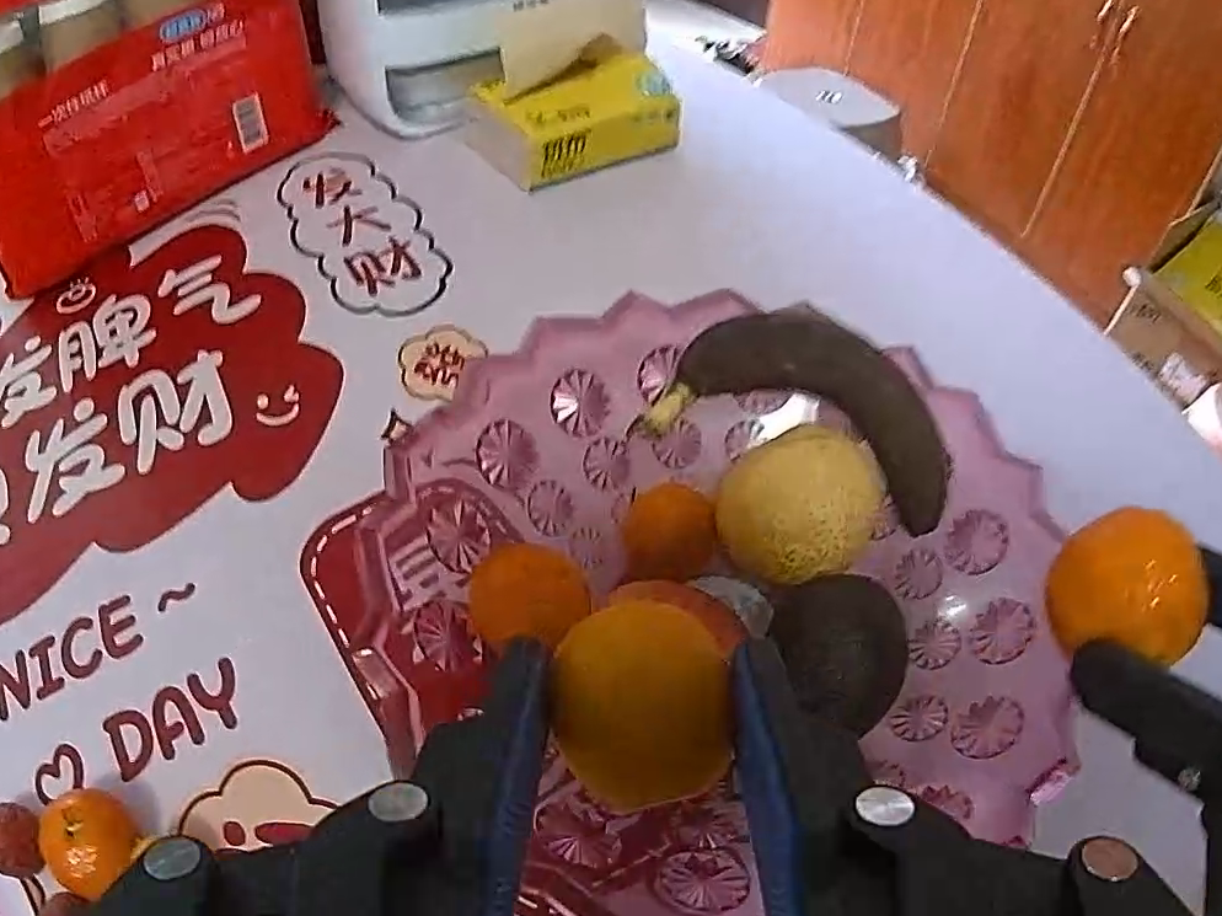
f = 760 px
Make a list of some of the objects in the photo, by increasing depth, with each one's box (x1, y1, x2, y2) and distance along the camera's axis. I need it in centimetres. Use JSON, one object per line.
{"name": "dark avocado", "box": [768, 574, 909, 736], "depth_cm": 25.7}
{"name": "dark brown banana", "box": [639, 310, 948, 536], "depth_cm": 31.3}
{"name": "yellow tissue box", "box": [465, 45, 680, 191], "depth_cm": 49.6}

